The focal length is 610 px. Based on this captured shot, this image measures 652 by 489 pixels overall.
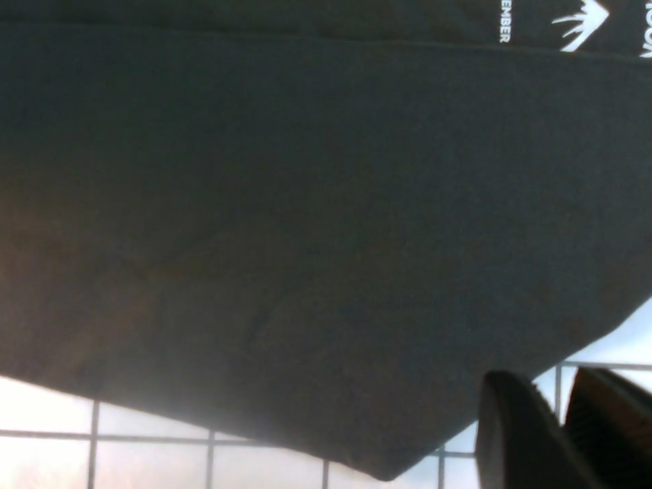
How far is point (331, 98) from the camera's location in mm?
265

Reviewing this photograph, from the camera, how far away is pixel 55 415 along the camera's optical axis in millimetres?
249

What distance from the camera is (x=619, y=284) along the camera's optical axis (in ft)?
0.846

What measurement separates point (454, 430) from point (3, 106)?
0.232 meters

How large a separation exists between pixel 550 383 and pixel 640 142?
11.0 cm

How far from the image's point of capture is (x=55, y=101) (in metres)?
0.263

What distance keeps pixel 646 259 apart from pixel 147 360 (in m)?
0.212

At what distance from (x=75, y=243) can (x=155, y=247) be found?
0.108ft

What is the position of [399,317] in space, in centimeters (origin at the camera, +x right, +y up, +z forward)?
(3.0, -3.0, 25.6)

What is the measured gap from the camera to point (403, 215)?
260 millimetres

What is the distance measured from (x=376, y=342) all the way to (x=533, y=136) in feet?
0.364

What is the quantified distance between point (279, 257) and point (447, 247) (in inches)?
2.79

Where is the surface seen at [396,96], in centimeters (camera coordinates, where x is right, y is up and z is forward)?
(3.0, 6.3, 26.6)

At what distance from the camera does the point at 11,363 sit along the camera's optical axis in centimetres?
25.1

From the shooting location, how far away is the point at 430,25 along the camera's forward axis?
0.270 m

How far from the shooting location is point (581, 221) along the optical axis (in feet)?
0.857

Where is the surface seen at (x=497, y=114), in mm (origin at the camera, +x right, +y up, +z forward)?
(74, 56, 266)

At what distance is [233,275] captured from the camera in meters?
0.257
